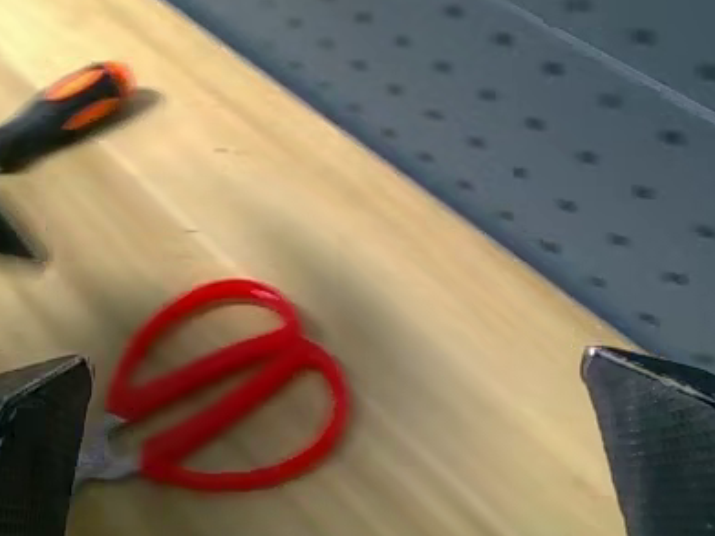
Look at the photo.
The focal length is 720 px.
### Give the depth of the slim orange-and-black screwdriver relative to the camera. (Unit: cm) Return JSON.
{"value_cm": 36.0}

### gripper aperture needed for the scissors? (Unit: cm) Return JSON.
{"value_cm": 8.9}

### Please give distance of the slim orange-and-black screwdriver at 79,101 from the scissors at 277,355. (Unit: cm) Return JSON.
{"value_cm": 17.5}

